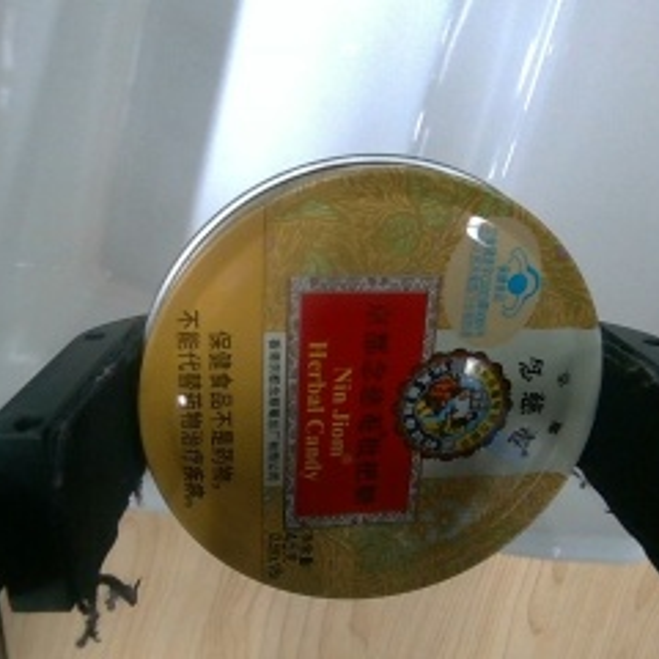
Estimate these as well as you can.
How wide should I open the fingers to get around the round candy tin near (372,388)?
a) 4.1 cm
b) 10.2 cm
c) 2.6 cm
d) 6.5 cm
d) 6.5 cm

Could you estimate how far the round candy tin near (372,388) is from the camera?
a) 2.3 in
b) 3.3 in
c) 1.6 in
b) 3.3 in

